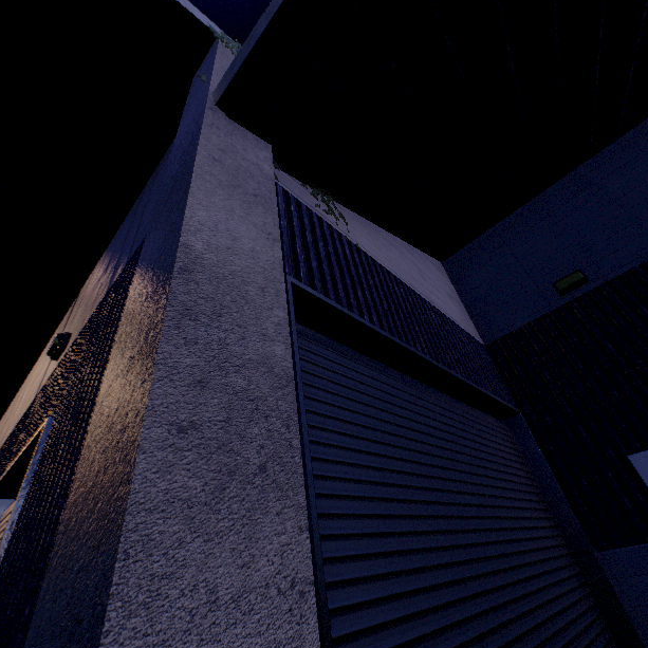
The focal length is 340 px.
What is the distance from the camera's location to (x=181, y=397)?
4.14 feet

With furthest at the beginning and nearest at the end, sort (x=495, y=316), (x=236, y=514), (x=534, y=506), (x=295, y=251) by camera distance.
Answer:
(x=495, y=316), (x=534, y=506), (x=295, y=251), (x=236, y=514)

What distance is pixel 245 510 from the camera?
121cm

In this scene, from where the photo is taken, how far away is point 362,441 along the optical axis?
2535 mm

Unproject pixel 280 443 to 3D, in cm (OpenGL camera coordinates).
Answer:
(-19, -52, -148)

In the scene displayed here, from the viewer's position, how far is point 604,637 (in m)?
3.79

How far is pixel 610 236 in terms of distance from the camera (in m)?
5.87

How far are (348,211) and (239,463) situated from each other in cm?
421

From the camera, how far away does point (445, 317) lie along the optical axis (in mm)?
5669

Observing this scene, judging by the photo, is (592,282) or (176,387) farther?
(592,282)

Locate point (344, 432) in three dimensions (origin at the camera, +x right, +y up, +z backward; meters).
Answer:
(0.15, -0.78, -2.44)

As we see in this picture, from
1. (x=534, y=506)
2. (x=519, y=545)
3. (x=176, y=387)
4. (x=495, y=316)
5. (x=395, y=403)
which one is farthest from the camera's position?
(x=495, y=316)

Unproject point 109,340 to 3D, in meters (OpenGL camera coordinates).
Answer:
(-1.93, -0.15, -3.07)

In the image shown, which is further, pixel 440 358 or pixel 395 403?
pixel 440 358

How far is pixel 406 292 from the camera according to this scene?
15.8 feet

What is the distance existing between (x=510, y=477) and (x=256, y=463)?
430 centimetres

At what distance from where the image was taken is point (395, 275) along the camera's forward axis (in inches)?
192

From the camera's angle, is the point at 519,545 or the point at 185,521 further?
the point at 519,545

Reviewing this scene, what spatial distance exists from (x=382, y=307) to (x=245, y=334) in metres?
2.37

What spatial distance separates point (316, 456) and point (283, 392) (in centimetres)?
69

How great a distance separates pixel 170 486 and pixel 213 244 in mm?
1259

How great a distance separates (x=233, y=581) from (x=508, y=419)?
5741mm

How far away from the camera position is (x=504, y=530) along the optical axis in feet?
11.3
